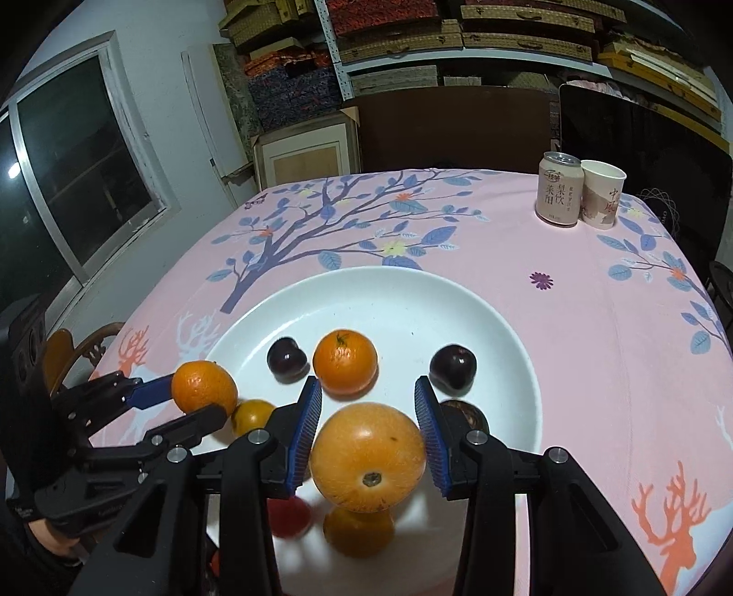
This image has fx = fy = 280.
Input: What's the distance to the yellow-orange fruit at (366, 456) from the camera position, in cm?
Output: 9 centimetres
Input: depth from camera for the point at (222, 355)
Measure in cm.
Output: 22 centimetres
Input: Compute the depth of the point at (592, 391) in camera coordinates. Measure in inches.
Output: 6 inches
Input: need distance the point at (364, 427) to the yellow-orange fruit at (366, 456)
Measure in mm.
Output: 12 millimetres
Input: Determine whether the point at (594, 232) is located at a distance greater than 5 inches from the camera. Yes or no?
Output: yes
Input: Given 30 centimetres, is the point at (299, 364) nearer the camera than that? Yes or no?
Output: yes
